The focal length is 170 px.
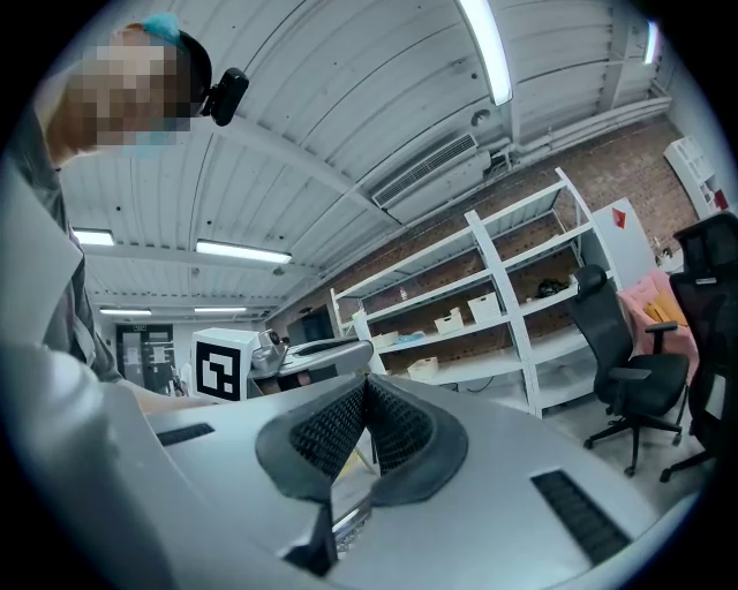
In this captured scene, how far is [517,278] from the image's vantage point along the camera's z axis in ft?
5.184

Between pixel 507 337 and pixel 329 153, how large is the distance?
8.688ft

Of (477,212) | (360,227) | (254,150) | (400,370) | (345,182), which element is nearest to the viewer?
(254,150)

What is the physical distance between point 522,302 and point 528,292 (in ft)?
0.427

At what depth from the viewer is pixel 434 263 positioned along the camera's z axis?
6.953ft

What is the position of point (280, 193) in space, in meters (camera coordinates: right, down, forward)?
(-0.939, -1.083, 1.618)

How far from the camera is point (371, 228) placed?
277.8 cm

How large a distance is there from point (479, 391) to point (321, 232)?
2966 mm

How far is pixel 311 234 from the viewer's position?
8.208ft

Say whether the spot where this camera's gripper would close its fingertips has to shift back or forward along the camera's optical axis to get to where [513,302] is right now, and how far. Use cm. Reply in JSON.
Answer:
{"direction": "forward", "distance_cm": 104.4}

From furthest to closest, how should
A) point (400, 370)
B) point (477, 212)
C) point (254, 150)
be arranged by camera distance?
point (400, 370) → point (477, 212) → point (254, 150)

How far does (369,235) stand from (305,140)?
1.887 metres

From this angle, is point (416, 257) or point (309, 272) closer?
point (416, 257)

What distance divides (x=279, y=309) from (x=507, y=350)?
5072 mm

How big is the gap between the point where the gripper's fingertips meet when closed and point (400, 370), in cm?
251.1

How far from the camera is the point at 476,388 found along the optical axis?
1.690 metres

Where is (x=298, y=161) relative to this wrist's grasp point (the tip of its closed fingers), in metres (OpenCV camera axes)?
(-0.575, -1.151, 1.091)

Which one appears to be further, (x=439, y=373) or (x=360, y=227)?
(x=360, y=227)

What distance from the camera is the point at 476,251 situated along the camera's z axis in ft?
6.119

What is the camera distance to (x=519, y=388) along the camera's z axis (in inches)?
51.01

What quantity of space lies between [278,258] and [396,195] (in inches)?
65.91

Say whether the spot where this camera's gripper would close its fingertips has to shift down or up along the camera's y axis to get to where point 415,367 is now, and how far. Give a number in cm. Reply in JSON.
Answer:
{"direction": "down", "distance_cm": 74.3}

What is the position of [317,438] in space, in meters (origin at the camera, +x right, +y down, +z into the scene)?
(-0.024, 0.070, 0.068)

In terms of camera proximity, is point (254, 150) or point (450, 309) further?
point (450, 309)

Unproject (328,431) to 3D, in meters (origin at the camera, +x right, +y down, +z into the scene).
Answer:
(-0.019, 0.068, 0.071)

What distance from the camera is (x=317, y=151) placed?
1.311 metres

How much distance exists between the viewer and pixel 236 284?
3.164 m
